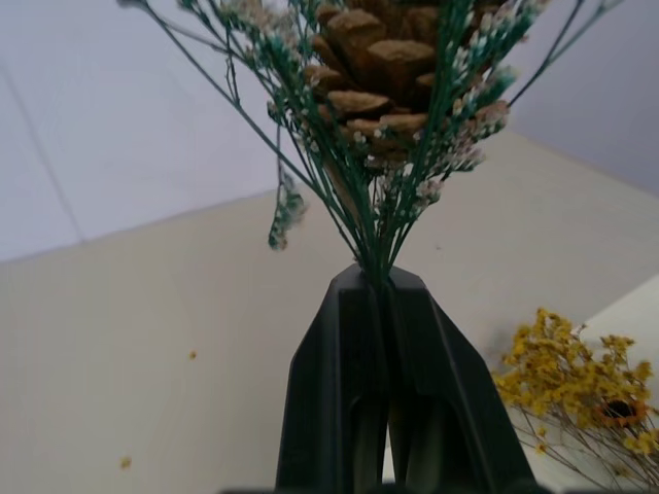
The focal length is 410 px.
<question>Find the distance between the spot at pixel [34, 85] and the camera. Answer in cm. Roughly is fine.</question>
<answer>40 centimeters</answer>
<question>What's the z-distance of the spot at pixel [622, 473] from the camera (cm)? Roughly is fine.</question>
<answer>30 centimeters</answer>
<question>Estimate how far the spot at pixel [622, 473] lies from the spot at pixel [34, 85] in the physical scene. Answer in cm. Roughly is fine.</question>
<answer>61 centimeters</answer>
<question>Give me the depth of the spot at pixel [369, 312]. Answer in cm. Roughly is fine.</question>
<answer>8 centimeters</answer>
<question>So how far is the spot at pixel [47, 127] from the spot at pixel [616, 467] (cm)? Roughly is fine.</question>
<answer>60 centimeters</answer>
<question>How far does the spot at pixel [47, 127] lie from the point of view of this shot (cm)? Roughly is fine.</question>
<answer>42 centimeters</answer>
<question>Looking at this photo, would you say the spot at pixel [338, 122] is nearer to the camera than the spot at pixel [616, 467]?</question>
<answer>yes</answer>
